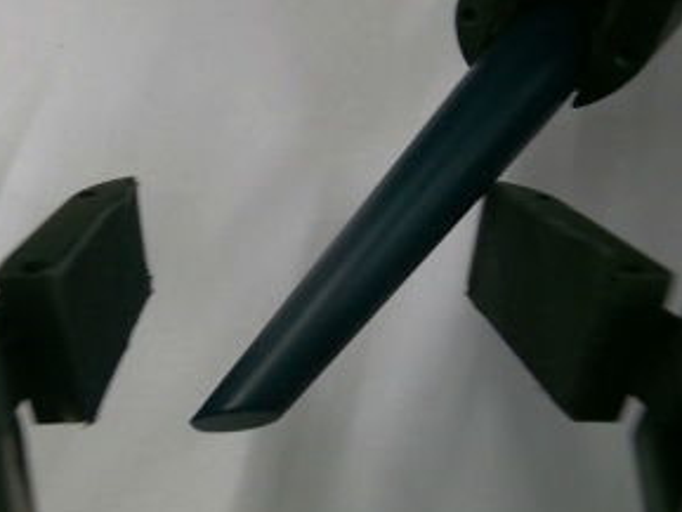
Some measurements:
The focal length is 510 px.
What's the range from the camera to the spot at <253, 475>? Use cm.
14.8cm

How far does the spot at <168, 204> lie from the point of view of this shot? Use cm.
17.8cm

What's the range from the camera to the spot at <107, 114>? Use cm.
19.2cm

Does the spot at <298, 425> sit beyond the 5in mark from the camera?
yes

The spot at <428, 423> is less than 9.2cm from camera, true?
no

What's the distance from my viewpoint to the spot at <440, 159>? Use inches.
3.5in

